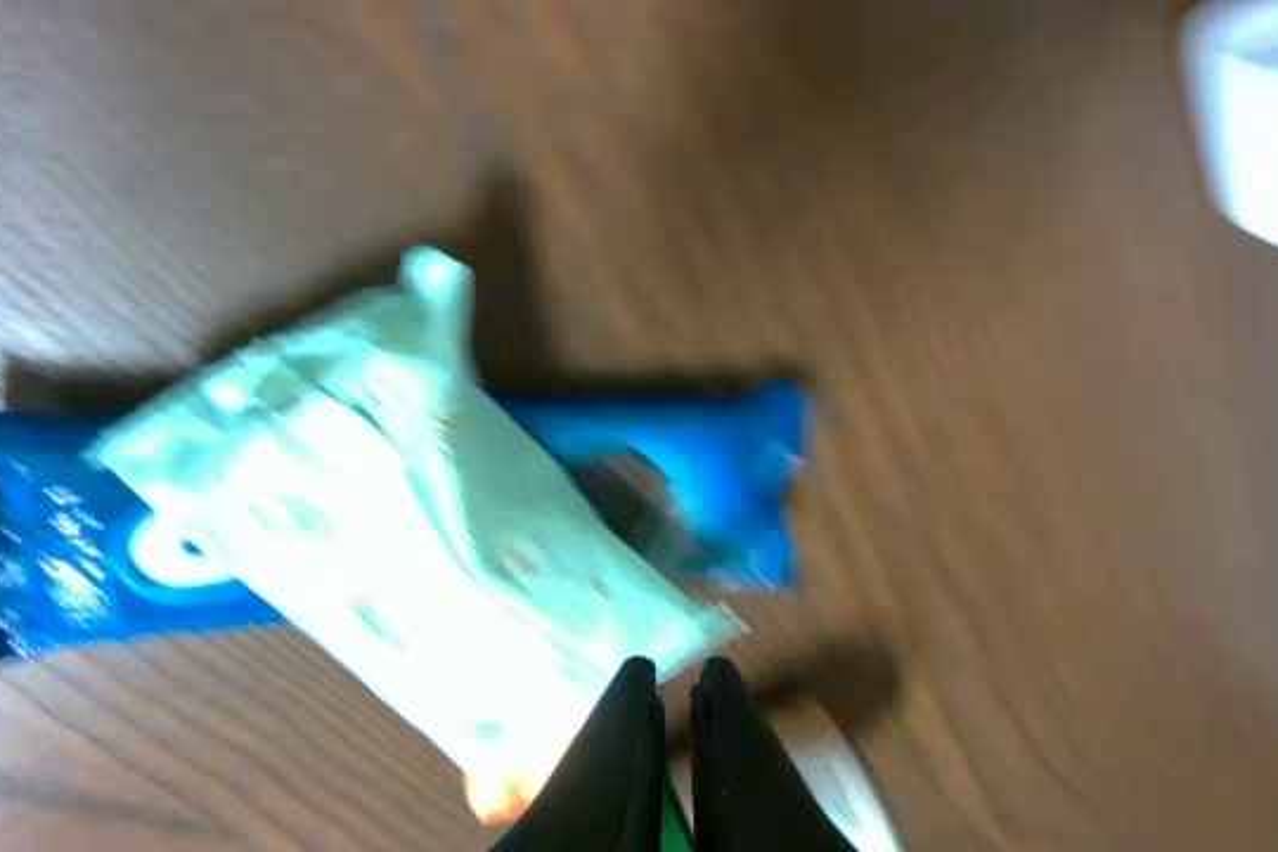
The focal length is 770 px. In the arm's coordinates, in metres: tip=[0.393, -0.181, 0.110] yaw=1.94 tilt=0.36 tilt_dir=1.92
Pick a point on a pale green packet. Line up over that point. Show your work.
Pale green packet: at (341, 469)
Going straight down, the gripper lands at: (501, 357)
Gap right in the picture ≈ -0.039 m
Gap up in the picture ≈ -0.004 m
Picture right, in the arm's axes = (cos(yaw), sin(yaw)) = (cos(1.94), sin(1.94)) = (-0.361, 0.933)
Picture up, in the arm's axes = (-sin(yaw), cos(yaw)) = (-0.933, -0.361)
Move = gap right · picture right + gap up · picture up = -0.039 · (-0.361, 0.933) + (-0.004) · (-0.933, -0.361) = (0.018, -0.035) m
New position = tip + move = (0.393, -0.181) + (0.018, -0.035) = (0.411, -0.216) m
Distance to move = √(0.018² + (-0.035)²) = 0.039 m
Lined up before the move (within 0.02 m)? 0.039 ≥ 0.02, so no
